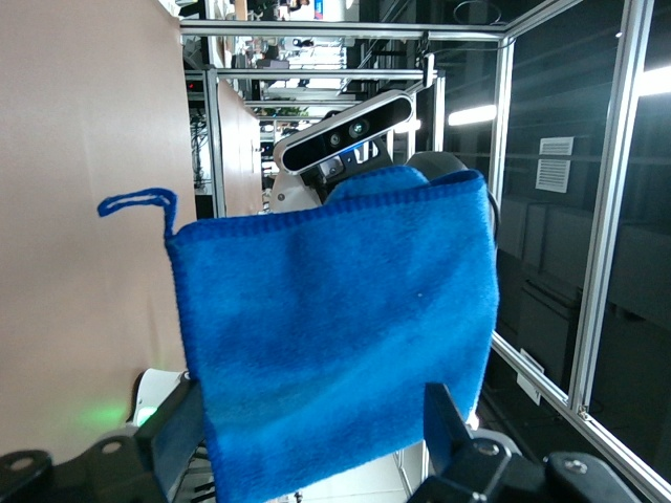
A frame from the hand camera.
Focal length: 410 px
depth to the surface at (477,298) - 19.2 centimeters
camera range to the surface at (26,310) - 55.2 centimeters
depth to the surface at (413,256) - 17.7 centimeters
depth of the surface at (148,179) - 103.4 centimeters
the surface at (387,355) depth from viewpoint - 18.0 centimeters
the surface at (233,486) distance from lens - 16.5 centimeters
